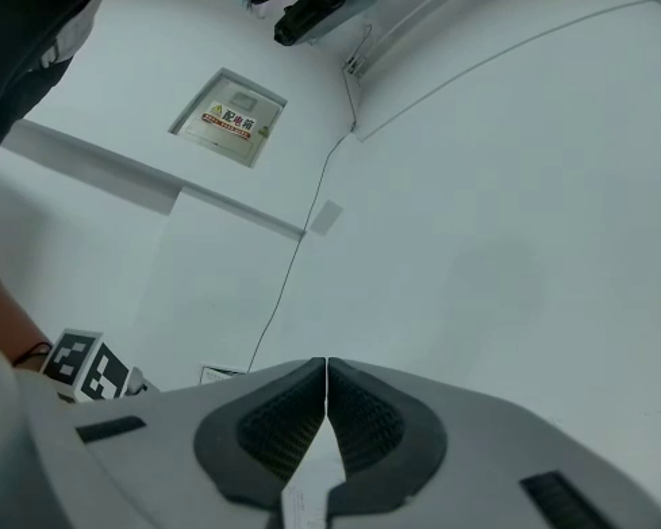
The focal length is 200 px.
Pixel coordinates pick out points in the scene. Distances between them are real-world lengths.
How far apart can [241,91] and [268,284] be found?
1.188 metres

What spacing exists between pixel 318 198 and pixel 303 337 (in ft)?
2.436

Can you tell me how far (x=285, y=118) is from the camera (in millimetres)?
1059

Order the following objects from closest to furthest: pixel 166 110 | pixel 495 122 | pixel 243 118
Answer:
1. pixel 495 122
2. pixel 166 110
3. pixel 243 118

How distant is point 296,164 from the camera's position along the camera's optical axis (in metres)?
1.082

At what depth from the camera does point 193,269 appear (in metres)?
0.859

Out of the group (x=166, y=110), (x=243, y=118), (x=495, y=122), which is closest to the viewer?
(x=495, y=122)

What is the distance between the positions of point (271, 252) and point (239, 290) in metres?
0.253

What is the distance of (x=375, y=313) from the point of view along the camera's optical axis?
67.3cm

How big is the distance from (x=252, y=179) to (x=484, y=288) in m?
1.056

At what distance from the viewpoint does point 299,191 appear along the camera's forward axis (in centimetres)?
108.1

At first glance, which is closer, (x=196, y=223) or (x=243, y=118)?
(x=196, y=223)

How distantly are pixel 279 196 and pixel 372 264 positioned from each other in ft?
2.023

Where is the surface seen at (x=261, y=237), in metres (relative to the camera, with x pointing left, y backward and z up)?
(0.361, -1.030, 0.140)

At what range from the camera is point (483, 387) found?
0.341m

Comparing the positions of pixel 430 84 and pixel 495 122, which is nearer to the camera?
pixel 495 122

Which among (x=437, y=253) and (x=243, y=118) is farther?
(x=243, y=118)

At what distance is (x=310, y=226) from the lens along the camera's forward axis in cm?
110.9

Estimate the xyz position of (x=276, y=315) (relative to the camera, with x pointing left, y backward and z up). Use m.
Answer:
(0.290, -1.068, -0.279)

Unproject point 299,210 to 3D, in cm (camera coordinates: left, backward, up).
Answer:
(16.8, -107.4, 29.3)

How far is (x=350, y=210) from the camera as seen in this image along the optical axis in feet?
3.318

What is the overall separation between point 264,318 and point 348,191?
83.0cm

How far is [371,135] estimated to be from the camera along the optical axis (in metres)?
1.074
